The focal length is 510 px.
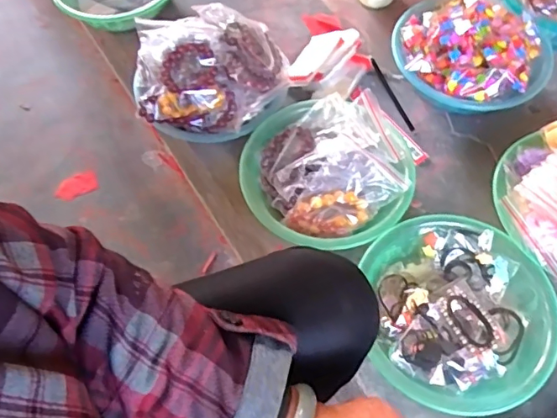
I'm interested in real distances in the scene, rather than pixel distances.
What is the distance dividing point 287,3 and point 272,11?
0.04 meters

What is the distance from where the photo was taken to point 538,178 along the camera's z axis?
2.075 ft

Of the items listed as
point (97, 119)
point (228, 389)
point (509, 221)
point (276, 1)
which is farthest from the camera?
point (97, 119)

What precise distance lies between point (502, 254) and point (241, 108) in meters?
0.42

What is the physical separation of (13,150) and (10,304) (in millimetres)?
972

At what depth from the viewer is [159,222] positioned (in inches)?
38.11

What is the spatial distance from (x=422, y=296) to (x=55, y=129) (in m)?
0.86

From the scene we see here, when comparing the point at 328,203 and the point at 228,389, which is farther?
the point at 328,203

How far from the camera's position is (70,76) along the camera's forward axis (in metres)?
1.13

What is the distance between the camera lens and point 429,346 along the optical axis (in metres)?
0.61

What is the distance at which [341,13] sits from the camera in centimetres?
95.6

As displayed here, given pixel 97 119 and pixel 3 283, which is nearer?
pixel 3 283

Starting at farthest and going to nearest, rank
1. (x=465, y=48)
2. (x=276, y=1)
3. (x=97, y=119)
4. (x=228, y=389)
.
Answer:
(x=97, y=119) > (x=276, y=1) > (x=465, y=48) > (x=228, y=389)

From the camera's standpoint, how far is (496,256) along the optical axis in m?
0.65

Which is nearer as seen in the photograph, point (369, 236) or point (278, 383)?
point (278, 383)

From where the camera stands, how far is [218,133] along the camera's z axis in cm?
75.7

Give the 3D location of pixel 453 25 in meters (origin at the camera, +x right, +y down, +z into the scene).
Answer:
(0.262, -0.275, 0.772)

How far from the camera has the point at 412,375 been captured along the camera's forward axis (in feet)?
2.00

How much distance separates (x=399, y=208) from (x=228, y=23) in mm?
371

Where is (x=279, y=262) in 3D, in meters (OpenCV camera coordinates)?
(0.001, 0.050, 0.472)

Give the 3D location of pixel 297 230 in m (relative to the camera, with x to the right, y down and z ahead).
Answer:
(0.026, 0.029, 0.689)

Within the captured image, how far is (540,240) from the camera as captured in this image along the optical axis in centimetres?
64.5

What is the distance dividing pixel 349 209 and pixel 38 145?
0.76m
